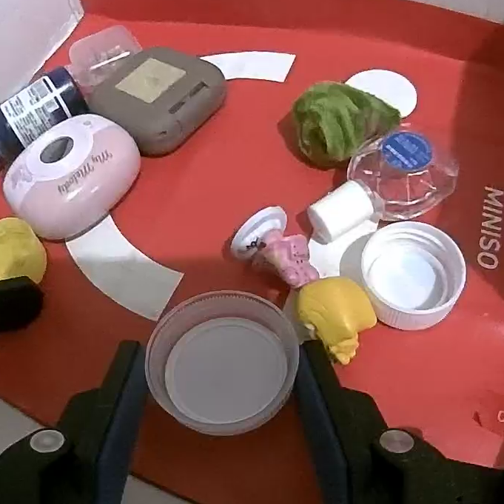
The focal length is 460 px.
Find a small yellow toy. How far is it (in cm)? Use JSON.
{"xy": [334, 308], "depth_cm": 11.5}
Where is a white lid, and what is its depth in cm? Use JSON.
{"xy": [412, 268], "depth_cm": 12.6}
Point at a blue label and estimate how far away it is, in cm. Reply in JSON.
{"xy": [408, 151], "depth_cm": 14.0}
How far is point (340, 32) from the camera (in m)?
0.196
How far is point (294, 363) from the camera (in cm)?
11.7
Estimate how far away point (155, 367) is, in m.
0.123
